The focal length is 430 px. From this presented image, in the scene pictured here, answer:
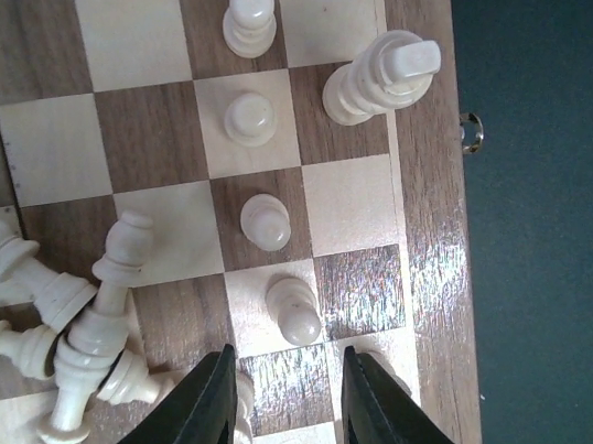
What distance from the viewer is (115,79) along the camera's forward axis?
0.127 metres

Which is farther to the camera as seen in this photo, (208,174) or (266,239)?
(208,174)

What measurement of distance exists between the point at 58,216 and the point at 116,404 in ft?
0.214

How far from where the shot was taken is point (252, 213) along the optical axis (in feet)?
0.403

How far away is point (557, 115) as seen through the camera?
0.175 m

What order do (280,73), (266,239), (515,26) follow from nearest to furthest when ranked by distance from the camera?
(266,239) < (280,73) < (515,26)

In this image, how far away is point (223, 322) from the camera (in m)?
0.144

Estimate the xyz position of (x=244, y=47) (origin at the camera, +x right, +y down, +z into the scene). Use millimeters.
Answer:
(-15, -50, 125)

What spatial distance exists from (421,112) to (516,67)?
58 millimetres

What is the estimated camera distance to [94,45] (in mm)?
125

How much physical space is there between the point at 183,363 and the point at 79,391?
32 mm

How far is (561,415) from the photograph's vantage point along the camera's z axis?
0.198m

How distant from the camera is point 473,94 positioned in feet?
0.555

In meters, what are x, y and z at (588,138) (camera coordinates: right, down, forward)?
(0.120, -0.034, 0.179)

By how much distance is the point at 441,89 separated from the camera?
0.468 feet

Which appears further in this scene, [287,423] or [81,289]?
[287,423]

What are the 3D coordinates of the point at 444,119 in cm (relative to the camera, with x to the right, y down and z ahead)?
(4.9, -3.4, 14.4)

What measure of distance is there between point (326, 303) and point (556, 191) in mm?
110

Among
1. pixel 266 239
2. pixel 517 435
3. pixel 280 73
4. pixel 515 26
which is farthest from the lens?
pixel 517 435

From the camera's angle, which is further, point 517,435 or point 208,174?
point 517,435

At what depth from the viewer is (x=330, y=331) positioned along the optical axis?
150 mm

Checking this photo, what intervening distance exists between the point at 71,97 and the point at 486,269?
6.54 inches
